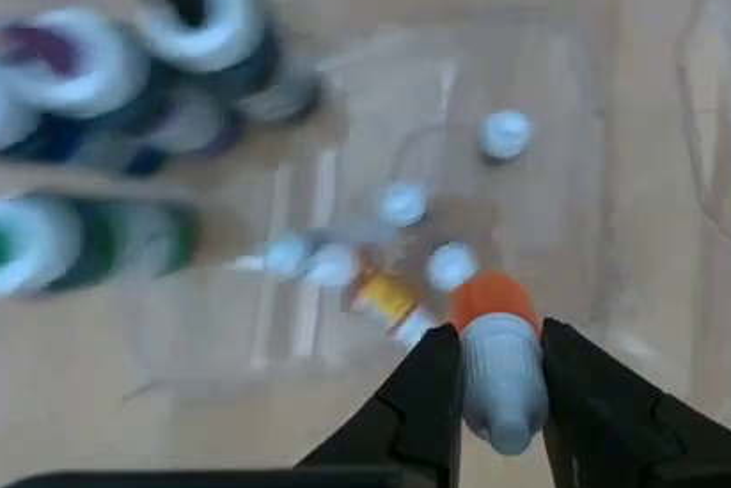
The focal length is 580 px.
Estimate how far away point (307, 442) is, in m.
0.261
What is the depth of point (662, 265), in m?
0.259
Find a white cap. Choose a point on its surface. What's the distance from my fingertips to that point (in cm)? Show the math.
Where the fingertips would meet: pixel (492, 340), depth: about 11.0 cm
White cap: pixel (508, 128), depth: about 21.7 cm
Forward = object depth - fingertip depth = 21.7 - 11.0 = 10.7 cm
Right of the fingertips: about 1.6 cm
Down from the fingertips: about -6.1 cm
Straight-line distance = sqrt(forward^2 + right^2 + down^2) = sqrt(10.7^2 + 1.6^2 + (-6.1)^2) = 12.4 cm
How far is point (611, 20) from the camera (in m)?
0.257
